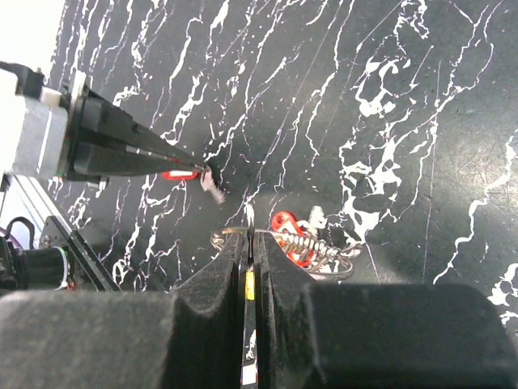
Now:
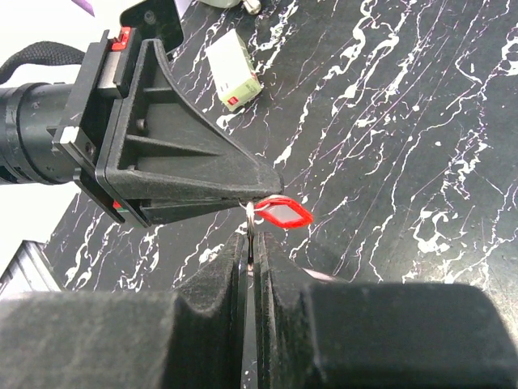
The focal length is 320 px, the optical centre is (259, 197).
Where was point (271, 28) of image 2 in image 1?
out of view
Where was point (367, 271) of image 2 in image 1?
[303, 145]
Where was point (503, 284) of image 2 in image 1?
[452, 145]
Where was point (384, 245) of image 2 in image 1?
[323, 113]
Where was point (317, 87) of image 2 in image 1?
out of view
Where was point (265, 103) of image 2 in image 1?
out of view
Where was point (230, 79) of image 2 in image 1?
out of view
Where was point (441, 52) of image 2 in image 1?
out of view
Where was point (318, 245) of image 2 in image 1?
[255, 121]
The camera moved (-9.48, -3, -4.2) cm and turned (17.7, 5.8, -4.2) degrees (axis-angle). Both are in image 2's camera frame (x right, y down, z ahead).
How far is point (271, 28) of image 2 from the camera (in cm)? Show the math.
Same point in image 1: out of view, so can't triangulate
Depth by eye ≈ 49.1 cm
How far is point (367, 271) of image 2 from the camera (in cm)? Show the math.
Same point in image 1: (303, 145)
Lens distortion: small
Corrected for the turn = (303, 145) rotated by (-17.7, -5.8, 4.2) degrees = (270, 247)
Parallax in x = 270 - 367 = -97 px
Pixels from centre = 270 - 259 = 11 px
Depth = (focal length × move right - pixels from centre × move ahead) / parallax = (320 × (-9.48) - 11 × (-4.2)) / (-97) = (-3033.6 - (-46.2)) / (-97) = -2987.4 / (-97) = 30.8 cm
